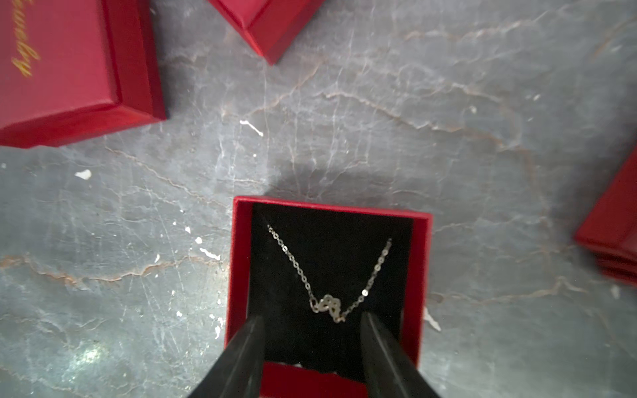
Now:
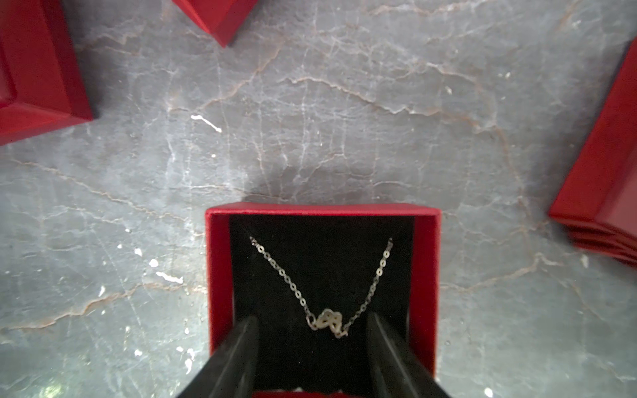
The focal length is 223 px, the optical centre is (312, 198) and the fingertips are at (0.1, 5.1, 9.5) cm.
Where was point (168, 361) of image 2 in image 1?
[201, 325]
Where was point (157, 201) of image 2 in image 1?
[206, 189]
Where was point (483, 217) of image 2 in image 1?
[501, 233]
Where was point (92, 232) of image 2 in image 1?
[155, 209]
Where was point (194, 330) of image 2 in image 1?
[224, 301]
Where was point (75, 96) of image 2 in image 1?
[155, 101]
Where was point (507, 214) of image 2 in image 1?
[528, 233]
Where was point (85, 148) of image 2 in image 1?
[157, 142]
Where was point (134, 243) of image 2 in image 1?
[185, 222]
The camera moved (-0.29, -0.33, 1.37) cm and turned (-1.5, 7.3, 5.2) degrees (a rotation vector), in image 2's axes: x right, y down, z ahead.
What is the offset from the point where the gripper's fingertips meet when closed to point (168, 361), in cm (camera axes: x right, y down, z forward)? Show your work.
In image 1: (201, 325)
Lens distortion: small
With the camera's turn undone = (201, 325) rotated by (1.5, -7.3, -5.2) degrees = (178, 337)
Parallax in y = 337 - 361 = -24 px
Pixels from centre = 337 - 198 = 139 px
Depth = (focal length · move down - pixels from centre · move ahead) / parallax = (223 · (-0.33) - 139 · 1.37) / (-24) = (-73.59 - 190.43) / (-24) = -264.02 / (-24) = 11.0 cm
Right of the camera ≈ -7.1 cm
Down from the camera ≈ 7.6 cm
From the fingertips = (right, down, depth) - fingertips = (-7.1, 7.6, 11.0) - (0.1, 5.1, 9.5) = (-7.2, 2.5, 1.5) cm
Would closing now pinch that exact spot? no
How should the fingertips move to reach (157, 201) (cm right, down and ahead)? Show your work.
In image 1: (206, 189)
Lens distortion: small, but non-square pixels can throw off triangulation
Depth ≈ 10.9 cm
Right of the camera = (x - centre x) · depth / focal length = (157 - 312) · 10.9 / 223 = -7.6 cm
Down from the camera = (y - centre y) · depth / focal length = (201 - 198) · 10.9 / 223 = 0.1 cm
From the fingertips = (right, down, depth) - fingertips = (-7.6, 0.1, 10.9) - (0.1, 5.1, 9.5) = (-7.7, -5.0, 1.4) cm
Would closing now pinch that exact spot? no
